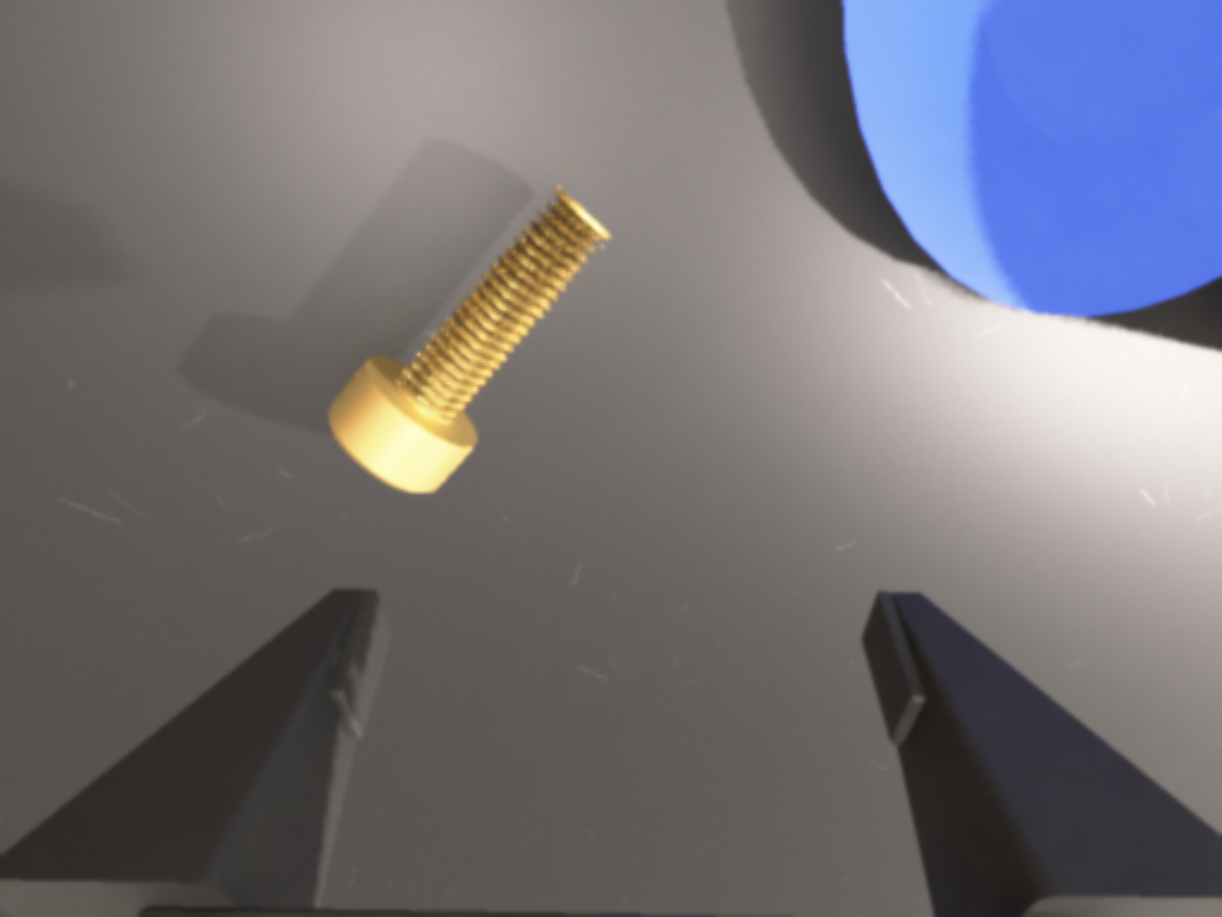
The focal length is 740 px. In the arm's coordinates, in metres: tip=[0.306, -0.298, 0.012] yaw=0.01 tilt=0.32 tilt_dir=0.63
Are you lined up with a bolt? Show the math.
Bolt: at (428, 397)
Where the gripper would land: (541, 397)
Gap right in the image: about -0.028 m
Gap up in the image: about 0.014 m
Image right, in the arm's axes = (cos(yaw), sin(yaw)) = (cos(0.01), sin(0.01)) = (1.000, 0.010)
Image up, in the arm's axes = (-sin(yaw), cos(yaw)) = (-0.010, 1.000)
Move = gap right * image right + gap up * image up = -0.028 * (1.000, 0.010) + 0.014 * (-0.010, 1.000) = (-0.028, 0.014) m
Goal = tip + move = (0.306, -0.298) + (-0.028, 0.014) = (0.278, -0.284) m
Distance to move = sqrt((-0.028)^2 + 0.014^2) = 0.031 m
Lined up (within 0.02 m)? 0.031 >= 0.02, so no
